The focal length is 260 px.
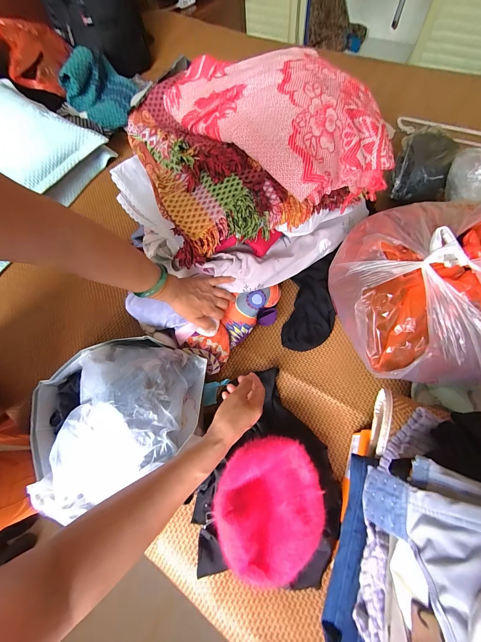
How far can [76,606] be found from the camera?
0.238 m

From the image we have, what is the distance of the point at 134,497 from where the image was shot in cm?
31.1

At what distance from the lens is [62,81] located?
0.970 m

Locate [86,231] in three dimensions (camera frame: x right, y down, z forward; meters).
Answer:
(-0.188, -0.110, 0.318)

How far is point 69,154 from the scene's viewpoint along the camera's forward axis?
845mm

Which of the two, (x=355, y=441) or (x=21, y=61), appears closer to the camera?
(x=355, y=441)

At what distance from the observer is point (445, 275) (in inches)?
16.93

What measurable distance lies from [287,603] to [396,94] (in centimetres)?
160.6

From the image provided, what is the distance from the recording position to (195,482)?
0.334 metres

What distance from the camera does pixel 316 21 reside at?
1.746 metres

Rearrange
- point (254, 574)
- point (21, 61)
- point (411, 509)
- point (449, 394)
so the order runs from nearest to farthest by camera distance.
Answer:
1. point (411, 509)
2. point (254, 574)
3. point (449, 394)
4. point (21, 61)

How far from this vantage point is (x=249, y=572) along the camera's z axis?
389 millimetres

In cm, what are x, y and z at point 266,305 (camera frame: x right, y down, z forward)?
(6.0, -3.6, 61.1)

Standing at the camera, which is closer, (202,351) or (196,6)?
(202,351)

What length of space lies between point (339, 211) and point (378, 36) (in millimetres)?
2236

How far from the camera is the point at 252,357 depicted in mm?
621

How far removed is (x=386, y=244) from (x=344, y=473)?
444mm

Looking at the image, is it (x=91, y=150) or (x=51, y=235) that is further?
(x=91, y=150)

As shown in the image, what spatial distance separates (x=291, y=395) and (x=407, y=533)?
332mm

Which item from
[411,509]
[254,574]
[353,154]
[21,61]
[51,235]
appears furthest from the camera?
[21,61]

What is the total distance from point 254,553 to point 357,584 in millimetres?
151

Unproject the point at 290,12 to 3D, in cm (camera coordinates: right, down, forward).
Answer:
(31.7, -195.6, 165.2)

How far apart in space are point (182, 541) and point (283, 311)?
512mm
